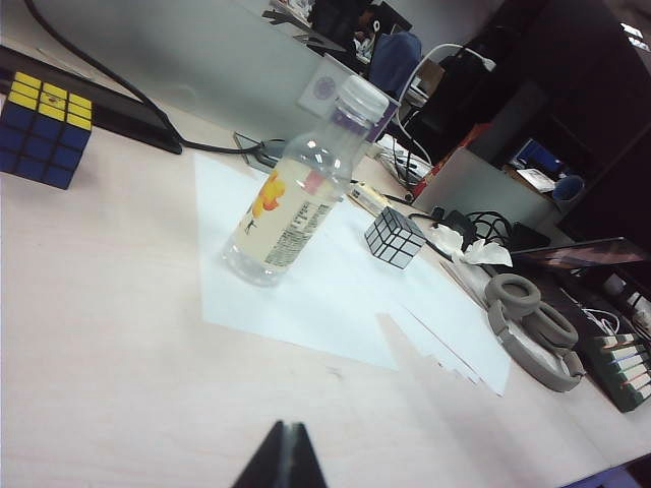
**Question:** Which side of the image would the coloured puzzle cube near [46, 124] move toward on its way to the bottle, the left or the right?
**Answer:** right

**Question:** Would moving the gripper ahead by 16 cm leave its fingertips short of the bottle? Reply YES or NO.
**Answer:** YES

